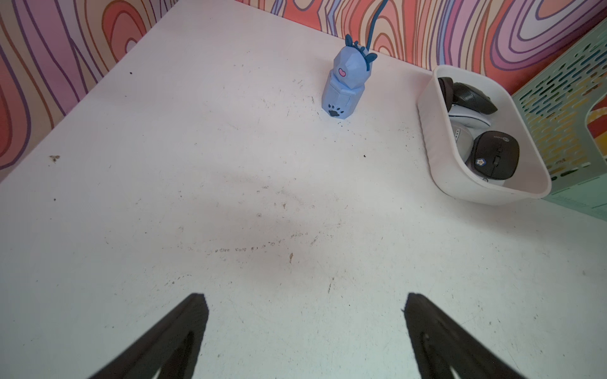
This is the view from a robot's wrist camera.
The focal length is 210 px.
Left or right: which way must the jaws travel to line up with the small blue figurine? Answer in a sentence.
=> The small blue figurine is positioned to the gripper's right.
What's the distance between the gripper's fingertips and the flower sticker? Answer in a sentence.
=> The flower sticker lies roughly 15.0 inches from the fingertips.
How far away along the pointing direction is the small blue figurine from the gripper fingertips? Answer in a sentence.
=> To be level with the small blue figurine, the gripper must still advance 11.6 inches.
